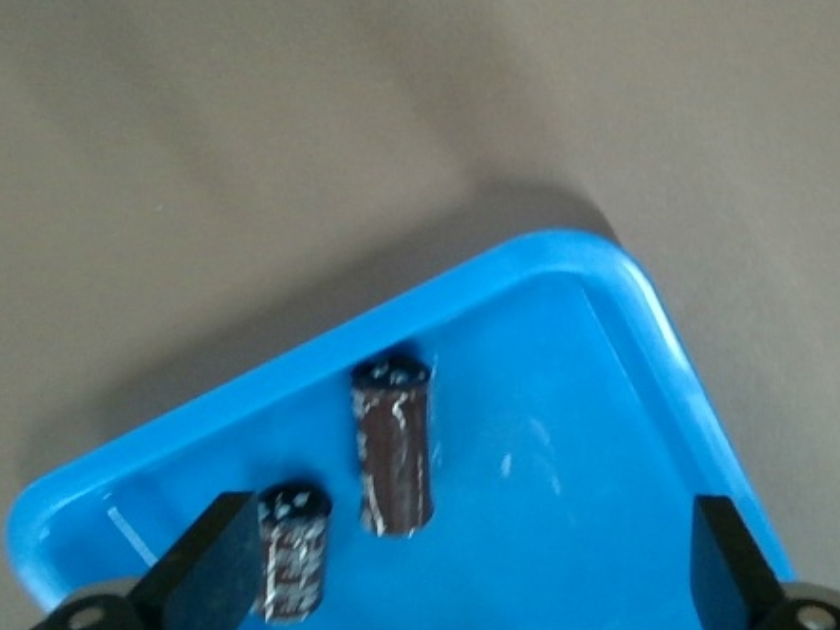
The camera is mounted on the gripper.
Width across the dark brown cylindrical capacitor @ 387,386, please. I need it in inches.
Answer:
1.0 in
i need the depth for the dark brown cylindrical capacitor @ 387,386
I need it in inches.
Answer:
10.3 in
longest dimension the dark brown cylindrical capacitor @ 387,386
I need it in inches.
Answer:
2.6 in
